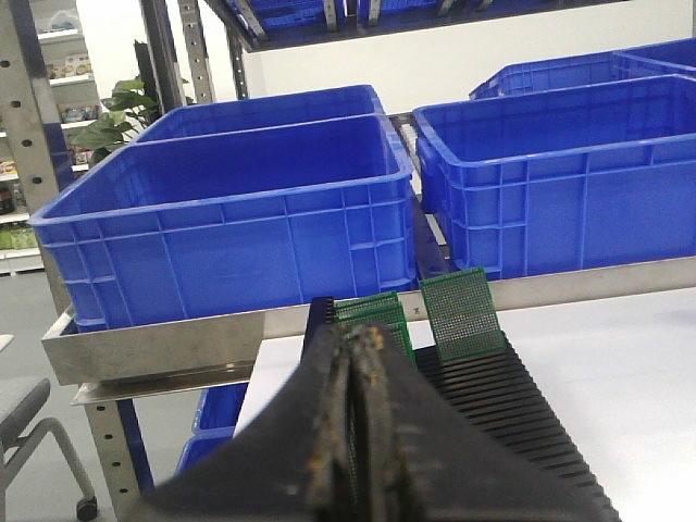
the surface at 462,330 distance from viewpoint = 48 cm.
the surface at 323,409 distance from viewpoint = 8 cm.
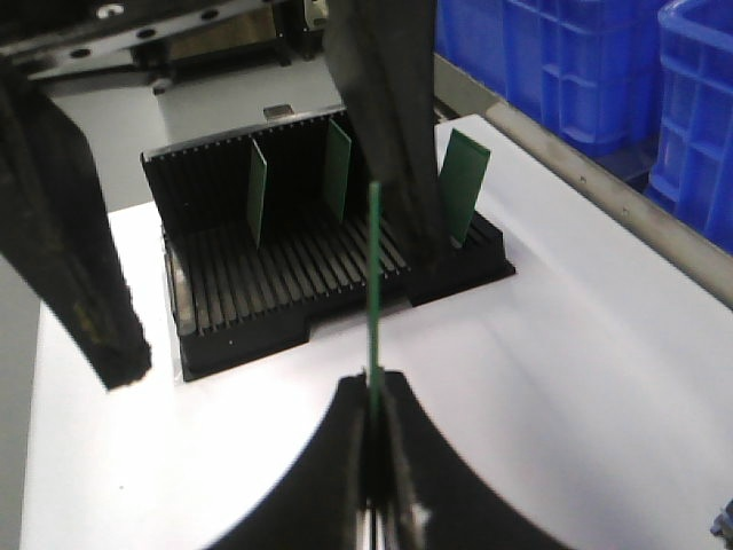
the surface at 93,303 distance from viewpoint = 11 cm.
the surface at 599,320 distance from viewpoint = 41 cm.
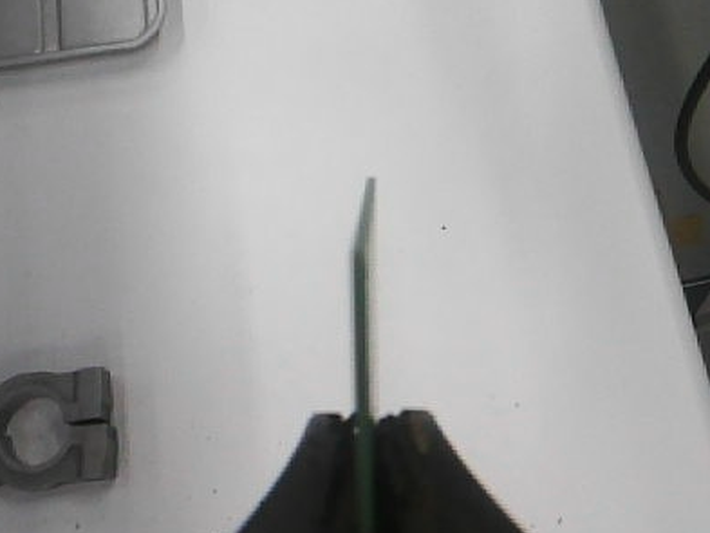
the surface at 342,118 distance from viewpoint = 36 cm.
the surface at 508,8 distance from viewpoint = 37 cm.
